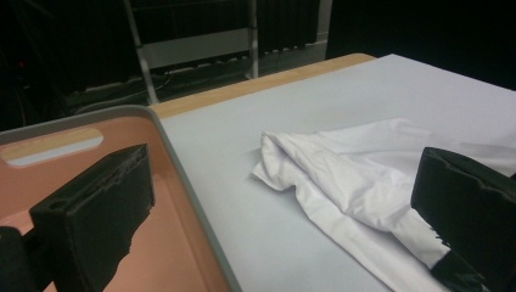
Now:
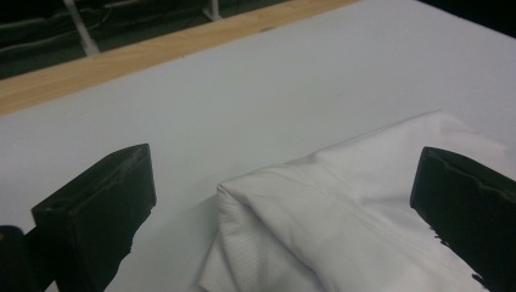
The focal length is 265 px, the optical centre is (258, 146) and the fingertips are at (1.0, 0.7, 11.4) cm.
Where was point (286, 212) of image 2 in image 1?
[296, 148]
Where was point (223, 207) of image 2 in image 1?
[264, 142]
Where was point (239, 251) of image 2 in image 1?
[270, 161]
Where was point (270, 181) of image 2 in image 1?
[290, 137]
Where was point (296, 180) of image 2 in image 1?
[304, 139]
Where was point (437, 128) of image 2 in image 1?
[394, 125]
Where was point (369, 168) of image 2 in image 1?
[346, 139]
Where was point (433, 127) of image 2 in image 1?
[392, 124]
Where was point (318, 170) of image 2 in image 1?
[316, 137]
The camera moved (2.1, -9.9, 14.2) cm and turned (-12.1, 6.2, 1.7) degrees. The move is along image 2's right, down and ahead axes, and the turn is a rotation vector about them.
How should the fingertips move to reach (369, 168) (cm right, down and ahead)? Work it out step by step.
Same point in image 1: (346, 139)
Lens distortion: small
With the camera's turn undone = (346, 139) rotated by (12.1, -6.2, -1.7) degrees = (316, 81)
Shift in y = 81 − 168 = -87 px
Pixels from centre = 81 − 146 = -65 px
Depth = (focal length × move down − pixels from centre × move ahead) ÷ shift = (265 × (-9.9) − (-65) × 14.2) ÷ (-87) = (-2623.5 − (-923)) ÷ (-87) = -1700.5 ÷ (-87) = 19.5 cm
Right of the camera = (x − centre x) × depth ÷ focal length = (369 − 258) × 19.5 ÷ 265 = 8.2 cm
Down from the camera = (y − centre y) × depth ÷ focal length = (168 − 146) × 19.5 ÷ 265 = 1.6 cm
Offset = (right, down, depth) − fingertips = (8.2, 1.6, 19.5) − (1.0, 0.7, 11.4) = (7.2, 0.9, 8.1) cm
Between the fingers? no
